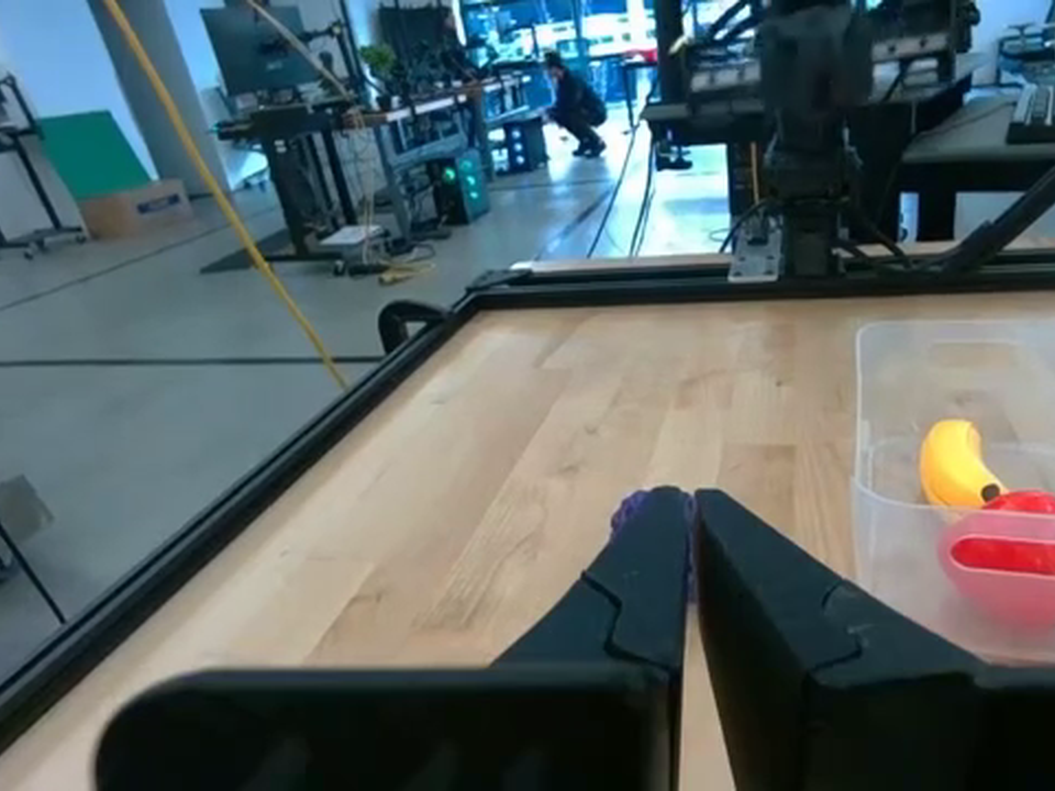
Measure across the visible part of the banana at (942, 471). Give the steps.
True size ~ 3.3 cm
Opposite edges: (922, 482), (979, 454)
Size in the image = sqrt((979 - 922)**2 + (482 - 454)**2) = 64 px
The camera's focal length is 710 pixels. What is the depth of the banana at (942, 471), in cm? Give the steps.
Distance = focal length * true size / size in the image = 710 * 3.3 / 64 = 36.6 cm
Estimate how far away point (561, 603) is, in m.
0.070
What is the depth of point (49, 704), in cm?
33.8
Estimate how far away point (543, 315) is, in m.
0.765
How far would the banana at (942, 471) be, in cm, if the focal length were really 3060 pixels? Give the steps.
Distance = focal length * true size / size in the image = 3060 * 3.3 / 64 = 157.8 cm
